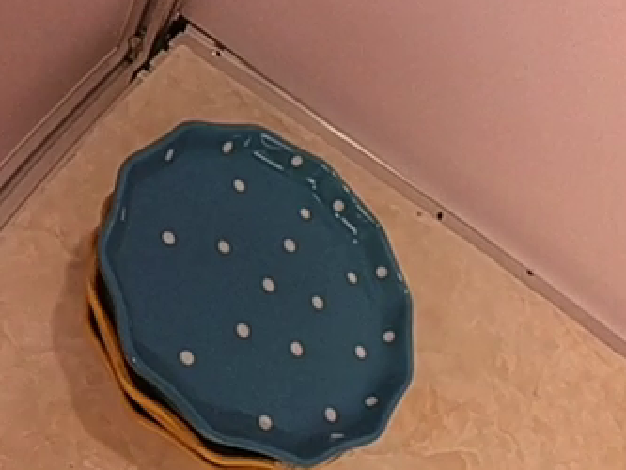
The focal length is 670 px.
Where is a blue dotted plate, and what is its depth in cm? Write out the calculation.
Position in the image: (256, 284)
Edges: (183, 125), (324, 459)
Size in pixels = sqrt((324 - 183)**2 + (459 - 125)**2) = 363 px
True size ~ 19.1 cm
Distance from the camera = focal length * true size / size in pixels = 670 * 19.1 / 363 = 35.3 cm
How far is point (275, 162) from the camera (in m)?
0.399
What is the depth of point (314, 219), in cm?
40.5
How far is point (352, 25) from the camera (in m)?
0.479
